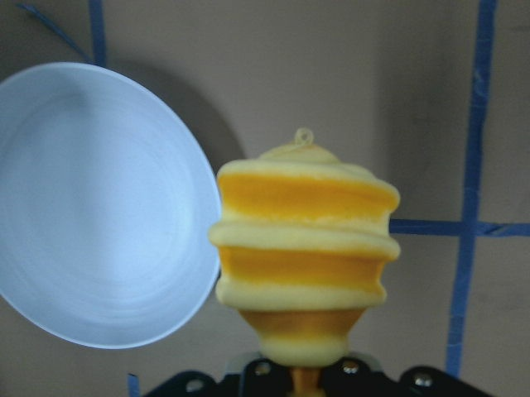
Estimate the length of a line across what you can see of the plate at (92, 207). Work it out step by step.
Actual span ~ 20.2 cm
Edges: (110, 70), (110, 348)
Span in pixels = 348 - 70 = 278 px
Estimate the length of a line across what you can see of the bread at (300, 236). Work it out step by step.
Actual span ~ 5.8 cm
Edges: (247, 322), (347, 163)
Span in pixels = sqrt((347 - 247)**2 + (322 - 163)**2) = 188 px
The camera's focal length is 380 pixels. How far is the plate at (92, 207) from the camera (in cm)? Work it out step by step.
Distance from the camera = focal length * actual span / span in pixels = 380 * 20.2 / 278 = 27.6 cm
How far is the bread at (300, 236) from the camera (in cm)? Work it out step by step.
Distance from the camera = focal length * actual span / span in pixels = 380 * 5.8 / 188 = 11.7 cm
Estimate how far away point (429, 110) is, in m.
0.23
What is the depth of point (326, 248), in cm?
11.0
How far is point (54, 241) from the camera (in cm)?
29.9
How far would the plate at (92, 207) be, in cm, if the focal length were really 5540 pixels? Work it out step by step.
Distance from the camera = focal length * actual span / span in pixels = 5540 * 20.2 / 278 = 402.5 cm
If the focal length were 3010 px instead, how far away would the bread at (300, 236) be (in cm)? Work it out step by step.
Distance from the camera = focal length * actual span / span in pixels = 3010 * 5.8 / 188 = 92.9 cm
